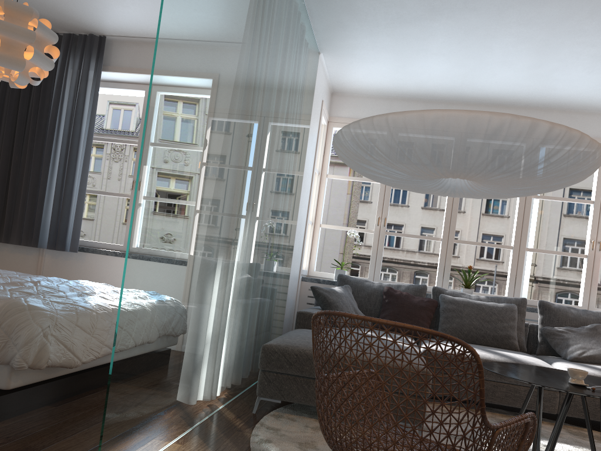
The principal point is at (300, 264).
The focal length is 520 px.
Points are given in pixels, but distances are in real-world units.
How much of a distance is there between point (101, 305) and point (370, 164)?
1.66m

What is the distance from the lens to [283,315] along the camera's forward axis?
4499 millimetres

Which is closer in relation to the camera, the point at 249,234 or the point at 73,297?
the point at 73,297

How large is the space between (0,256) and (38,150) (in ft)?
3.62

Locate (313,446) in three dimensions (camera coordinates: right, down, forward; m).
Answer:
(0.06, 0.88, 2.51)

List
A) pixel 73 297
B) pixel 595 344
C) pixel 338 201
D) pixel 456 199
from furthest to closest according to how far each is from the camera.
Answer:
1. pixel 338 201
2. pixel 456 199
3. pixel 595 344
4. pixel 73 297

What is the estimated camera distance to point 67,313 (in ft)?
8.25

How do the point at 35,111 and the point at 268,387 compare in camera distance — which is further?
the point at 35,111

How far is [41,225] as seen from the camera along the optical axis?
4.85 m

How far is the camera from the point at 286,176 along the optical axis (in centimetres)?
392

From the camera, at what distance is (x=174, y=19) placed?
1.84 m

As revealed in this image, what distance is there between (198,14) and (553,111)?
429cm

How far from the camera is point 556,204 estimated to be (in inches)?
2003

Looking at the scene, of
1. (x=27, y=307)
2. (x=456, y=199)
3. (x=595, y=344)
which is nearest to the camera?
(x=27, y=307)

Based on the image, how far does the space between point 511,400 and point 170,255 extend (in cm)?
274

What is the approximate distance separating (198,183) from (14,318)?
3.26 ft

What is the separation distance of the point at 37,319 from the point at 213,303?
0.80m

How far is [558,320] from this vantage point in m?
4.42

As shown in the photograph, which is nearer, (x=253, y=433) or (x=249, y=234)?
(x=253, y=433)

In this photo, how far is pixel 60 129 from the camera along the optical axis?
4.86m

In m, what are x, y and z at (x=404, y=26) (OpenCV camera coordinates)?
(0.78, -1.80, 3.92)

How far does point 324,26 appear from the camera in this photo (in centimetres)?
409

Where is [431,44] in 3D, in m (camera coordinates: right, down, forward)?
(1.05, -1.76, 4.16)
